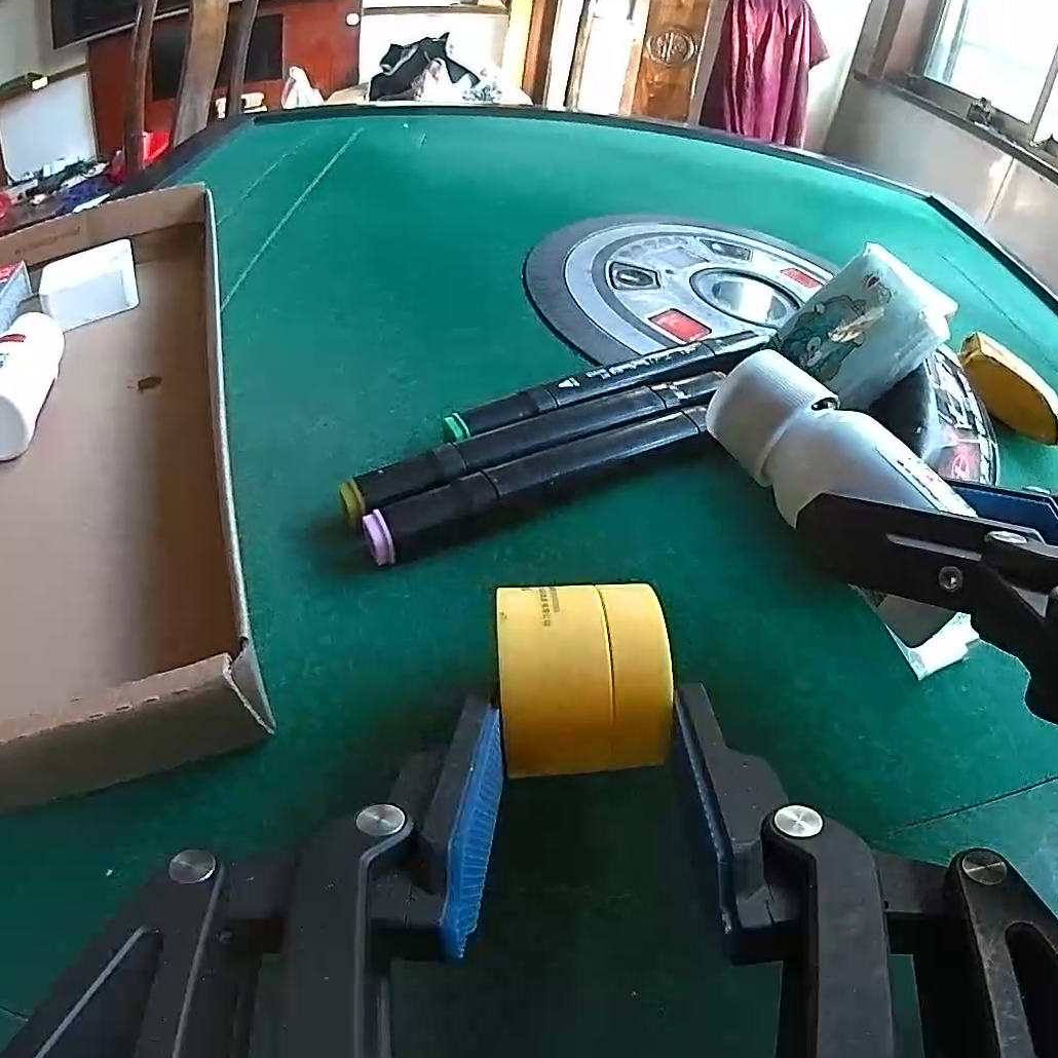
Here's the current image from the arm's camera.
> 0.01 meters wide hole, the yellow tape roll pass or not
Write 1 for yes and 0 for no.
0
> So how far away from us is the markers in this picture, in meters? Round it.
0.18 meters.
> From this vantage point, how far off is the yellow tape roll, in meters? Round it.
0.11 meters.
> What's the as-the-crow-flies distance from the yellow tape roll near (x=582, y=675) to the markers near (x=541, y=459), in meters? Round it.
0.09 meters.
